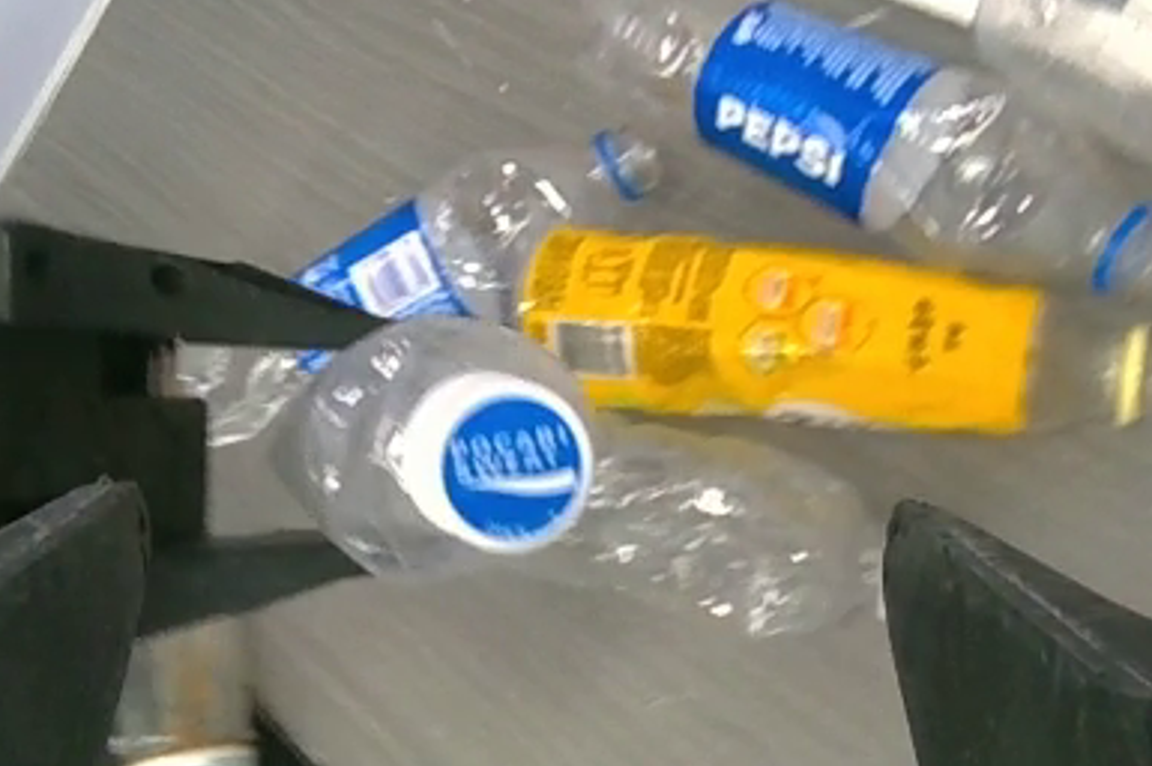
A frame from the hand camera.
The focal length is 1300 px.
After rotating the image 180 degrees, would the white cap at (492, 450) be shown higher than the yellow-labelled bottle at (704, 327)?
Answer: Yes.
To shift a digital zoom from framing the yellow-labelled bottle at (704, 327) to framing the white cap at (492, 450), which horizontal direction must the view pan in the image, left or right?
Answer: Left.
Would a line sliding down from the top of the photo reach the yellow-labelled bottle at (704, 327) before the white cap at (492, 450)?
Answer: Yes.
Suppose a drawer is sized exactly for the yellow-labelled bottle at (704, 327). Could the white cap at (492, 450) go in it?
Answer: Yes.
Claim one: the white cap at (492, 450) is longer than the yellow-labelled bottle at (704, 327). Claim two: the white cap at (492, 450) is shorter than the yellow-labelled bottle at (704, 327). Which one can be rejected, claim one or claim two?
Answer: Claim one.
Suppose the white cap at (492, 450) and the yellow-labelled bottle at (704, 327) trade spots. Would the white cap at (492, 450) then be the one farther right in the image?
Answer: Yes.
